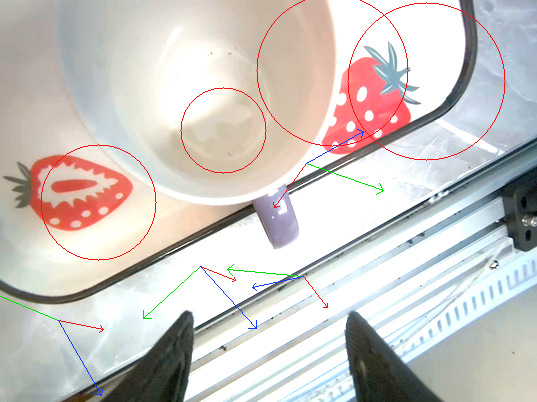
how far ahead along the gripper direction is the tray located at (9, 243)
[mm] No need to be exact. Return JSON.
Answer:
{"answer_mm": 57}
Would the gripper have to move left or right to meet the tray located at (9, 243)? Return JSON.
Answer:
{"answer": "left"}
